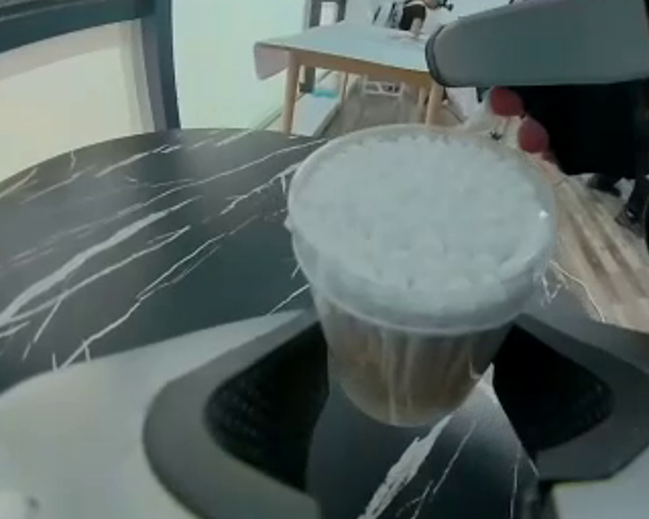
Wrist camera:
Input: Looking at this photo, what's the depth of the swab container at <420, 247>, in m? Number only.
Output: 0.062
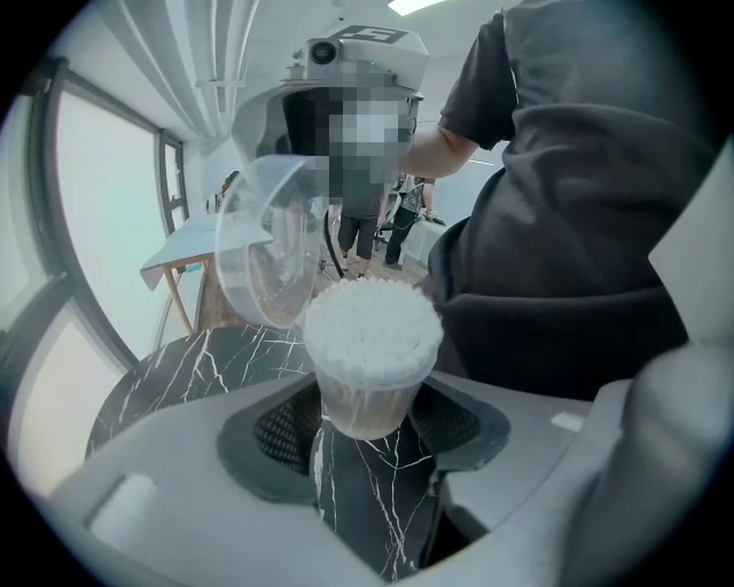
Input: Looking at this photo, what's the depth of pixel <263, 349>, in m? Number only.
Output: 0.394
